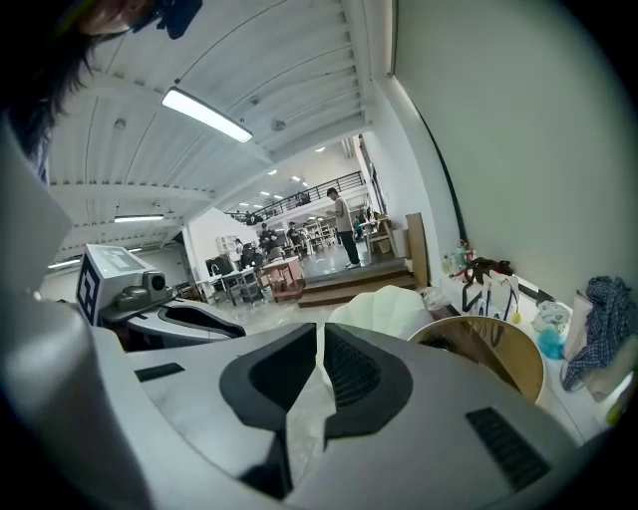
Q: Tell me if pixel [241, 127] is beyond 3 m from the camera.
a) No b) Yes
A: a
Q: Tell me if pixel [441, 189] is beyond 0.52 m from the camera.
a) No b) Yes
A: b
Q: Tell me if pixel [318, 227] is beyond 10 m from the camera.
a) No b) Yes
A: a
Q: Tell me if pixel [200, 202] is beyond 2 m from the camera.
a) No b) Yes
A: b
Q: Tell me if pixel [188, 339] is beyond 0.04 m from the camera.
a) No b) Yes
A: b
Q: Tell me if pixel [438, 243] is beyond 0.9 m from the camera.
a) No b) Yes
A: b
